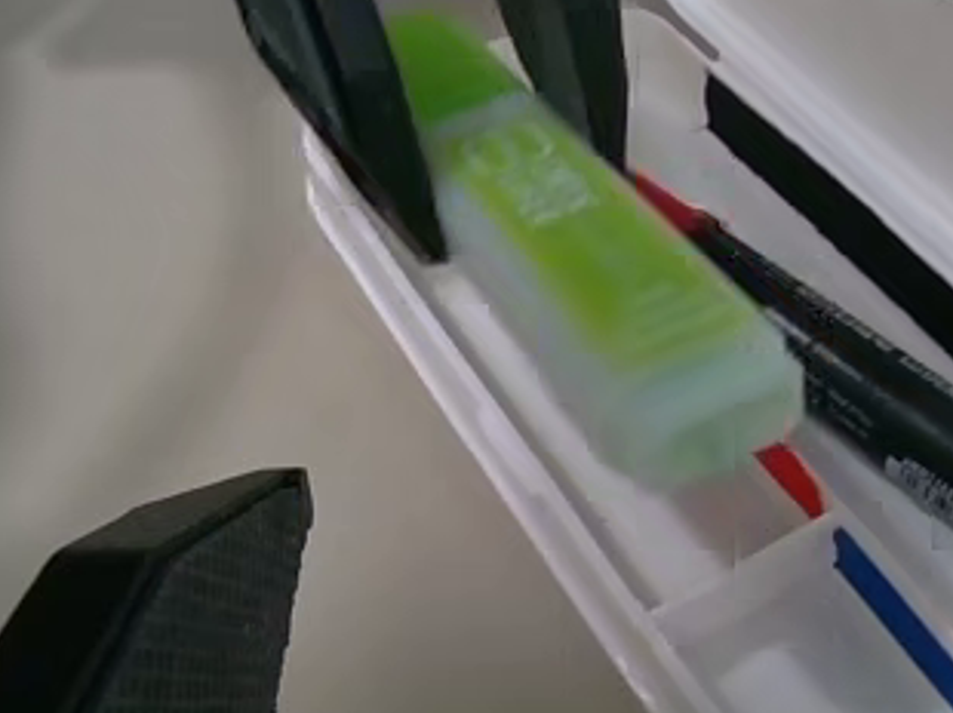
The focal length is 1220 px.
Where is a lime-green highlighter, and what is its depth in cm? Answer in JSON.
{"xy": [659, 358], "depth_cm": 15.0}
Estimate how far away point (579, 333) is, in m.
0.154
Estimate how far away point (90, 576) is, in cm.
7.4
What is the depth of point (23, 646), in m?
0.069
